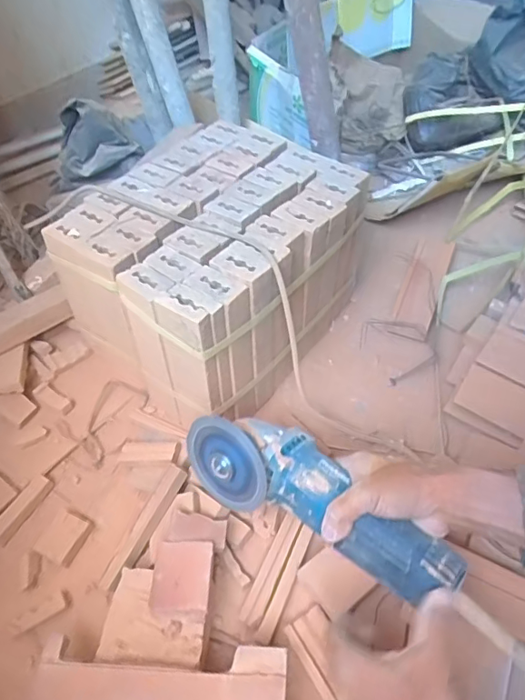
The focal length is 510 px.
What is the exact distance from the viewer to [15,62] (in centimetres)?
117.0

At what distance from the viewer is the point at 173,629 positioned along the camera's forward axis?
50.1cm

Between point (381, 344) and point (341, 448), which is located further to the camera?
point (381, 344)

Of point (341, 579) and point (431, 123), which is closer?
point (341, 579)

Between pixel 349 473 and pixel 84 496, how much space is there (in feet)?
1.206

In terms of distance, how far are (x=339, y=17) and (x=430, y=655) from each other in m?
1.214

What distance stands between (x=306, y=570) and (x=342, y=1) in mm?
1142

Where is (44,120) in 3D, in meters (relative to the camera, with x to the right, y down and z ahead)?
(-0.535, -0.564, 1.249)

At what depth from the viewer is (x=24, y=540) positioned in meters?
0.623

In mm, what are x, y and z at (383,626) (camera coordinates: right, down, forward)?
(126, 286, 525)

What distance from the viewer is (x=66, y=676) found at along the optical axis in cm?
46.6

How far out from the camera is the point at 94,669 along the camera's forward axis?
0.470m

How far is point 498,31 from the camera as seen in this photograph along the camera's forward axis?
98.5 cm

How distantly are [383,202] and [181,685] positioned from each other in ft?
2.878

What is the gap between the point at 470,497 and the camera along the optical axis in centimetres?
40.8

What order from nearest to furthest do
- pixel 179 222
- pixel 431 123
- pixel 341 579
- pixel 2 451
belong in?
pixel 341 579
pixel 179 222
pixel 2 451
pixel 431 123

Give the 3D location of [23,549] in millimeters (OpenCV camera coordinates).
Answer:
(-291, 243, 618)

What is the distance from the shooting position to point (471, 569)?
535 mm

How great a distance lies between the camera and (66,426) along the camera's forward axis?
70.9 cm

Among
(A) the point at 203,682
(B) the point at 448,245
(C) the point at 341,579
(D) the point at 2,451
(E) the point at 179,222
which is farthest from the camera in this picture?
(B) the point at 448,245

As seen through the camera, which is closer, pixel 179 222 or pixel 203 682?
pixel 203 682

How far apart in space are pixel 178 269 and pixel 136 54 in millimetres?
525

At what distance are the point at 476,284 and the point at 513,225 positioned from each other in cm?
21.6
